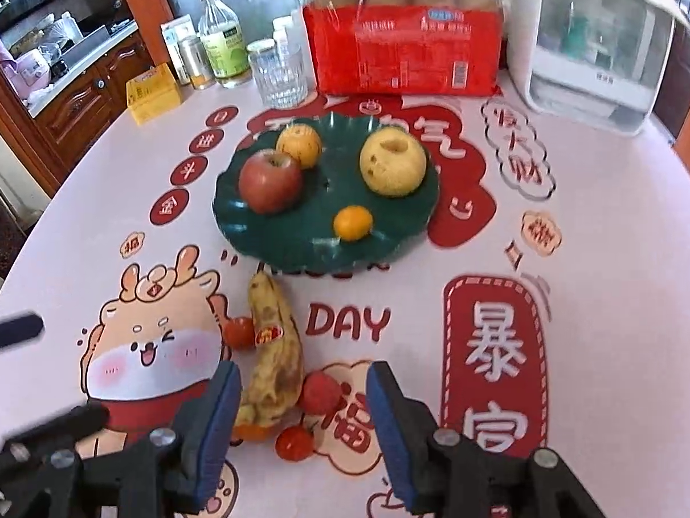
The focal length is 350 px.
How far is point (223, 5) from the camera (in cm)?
45.8
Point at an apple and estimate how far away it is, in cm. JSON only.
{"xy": [271, 181], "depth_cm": 32.3}
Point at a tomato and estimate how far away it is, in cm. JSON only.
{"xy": [296, 441], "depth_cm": 22.7}
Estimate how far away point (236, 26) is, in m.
0.489
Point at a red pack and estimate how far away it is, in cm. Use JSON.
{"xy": [391, 24], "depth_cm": 35.9}
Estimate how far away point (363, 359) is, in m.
0.272
